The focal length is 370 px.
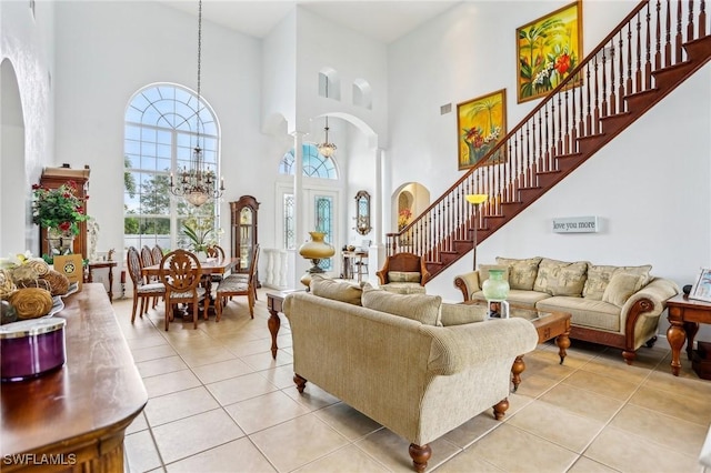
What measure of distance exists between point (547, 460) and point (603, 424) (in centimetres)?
65

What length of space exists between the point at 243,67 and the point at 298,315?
6986mm

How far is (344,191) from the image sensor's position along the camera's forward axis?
33.4 ft

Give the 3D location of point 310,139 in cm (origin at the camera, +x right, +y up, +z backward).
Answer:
(-117, 253, -959)

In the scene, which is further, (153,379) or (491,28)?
(491,28)

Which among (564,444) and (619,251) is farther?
(619,251)

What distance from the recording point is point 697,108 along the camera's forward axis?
390 centimetres

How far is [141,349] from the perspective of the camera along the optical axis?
12.2 ft

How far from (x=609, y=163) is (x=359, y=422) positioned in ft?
14.1

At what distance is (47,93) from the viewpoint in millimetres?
5086

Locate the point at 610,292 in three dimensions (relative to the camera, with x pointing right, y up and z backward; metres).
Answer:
(2.60, -0.57, -3.77)

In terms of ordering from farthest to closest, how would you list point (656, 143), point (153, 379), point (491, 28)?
point (491, 28) → point (656, 143) → point (153, 379)

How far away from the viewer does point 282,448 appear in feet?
6.66

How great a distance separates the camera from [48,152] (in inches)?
208

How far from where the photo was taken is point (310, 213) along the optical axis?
9.49 metres

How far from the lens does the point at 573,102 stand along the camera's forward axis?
468cm

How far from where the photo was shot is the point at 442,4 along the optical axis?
6.87 metres

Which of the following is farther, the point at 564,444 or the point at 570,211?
the point at 570,211

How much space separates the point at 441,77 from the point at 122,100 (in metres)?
5.88

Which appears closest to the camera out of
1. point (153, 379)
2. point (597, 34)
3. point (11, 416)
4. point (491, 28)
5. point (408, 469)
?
point (11, 416)

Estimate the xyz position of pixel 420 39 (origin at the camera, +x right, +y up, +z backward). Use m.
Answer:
(1.32, 4.02, -7.51)

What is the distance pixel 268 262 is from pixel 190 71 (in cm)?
417

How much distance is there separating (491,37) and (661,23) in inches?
96.7
